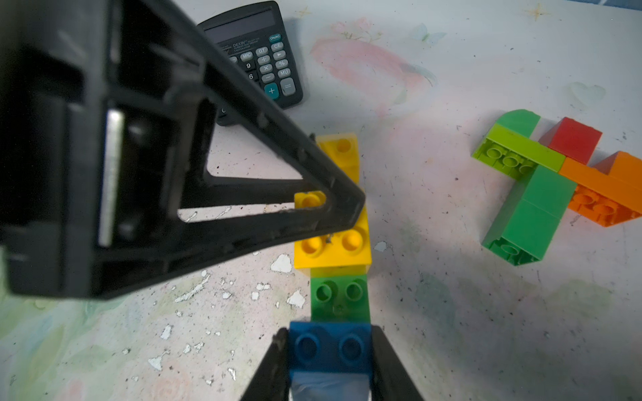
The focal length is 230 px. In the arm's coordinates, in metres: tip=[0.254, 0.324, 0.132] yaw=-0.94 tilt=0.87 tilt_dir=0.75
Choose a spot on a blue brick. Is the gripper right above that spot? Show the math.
Blue brick: at (326, 347)
Spot straight below the gripper: (325, 336)
Gap right in the image ≈ 0.002 m
Gap up in the image ≈ -0.002 m
Image right, in the arm's axes = (cos(yaw), sin(yaw)) = (cos(-0.94), sin(-0.94)) = (0.590, -0.808)
Image up, in the arm's axes = (-sin(yaw), cos(yaw)) = (0.808, 0.590)
Move = gap right × image right + gap up × image up = 0.002 × (0.590, -0.808) + (-0.002) × (0.808, 0.590) = (0.000, -0.003) m
New position = tip + move = (0.254, 0.324) + (0.000, -0.003) = (0.254, 0.321) m
Distance to move = √(0.000² + (-0.003)²) = 0.003 m
Lined up (within 0.02 m)? 0.003 < 0.02, so yes
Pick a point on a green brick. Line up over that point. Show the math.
Green brick: at (339, 294)
Spot straight below the gripper: (325, 336)
Gap right in the image ≈ 0.006 m
Gap up in the image ≈ 0.015 m
Image right, in the arm's axes = (cos(yaw), sin(yaw)) = (cos(-0.94), sin(-0.94)) = (0.590, -0.808)
Image up, in the arm's axes = (-sin(yaw), cos(yaw)) = (0.808, 0.590)
Move = gap right × image right + gap up × image up = 0.006 × (0.590, -0.808) + 0.015 × (0.808, 0.590) = (0.016, 0.004) m
New position = tip + move = (0.254, 0.324) + (0.016, 0.004) = (0.270, 0.328) m
Distance to move = √(0.016² + 0.004²) = 0.016 m
Lined up to begin with (within 0.02 m)? 0.016 < 0.02, so yes
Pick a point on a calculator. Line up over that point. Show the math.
Calculator: at (246, 31)
Spot straight below the gripper: (325, 336)
Gap right in the image ≈ -0.127 m
Gap up in the image ≈ 0.347 m
Image right, in the arm's axes = (cos(yaw), sin(yaw)) = (cos(-0.94), sin(-0.94)) = (0.590, -0.808)
Image up, in the arm's axes = (-sin(yaw), cos(yaw)) = (0.808, 0.590)
Move = gap right × image right + gap up × image up = -0.127 × (0.590, -0.808) + 0.347 × (0.808, 0.590) = (0.205, 0.307) m
New position = tip + move = (0.254, 0.324) + (0.205, 0.307) = (0.459, 0.631) m
Distance to move = √(0.205² + 0.307²) = 0.369 m
Lined up to begin with (within 0.02 m)? 0.369 ≥ 0.02, so no
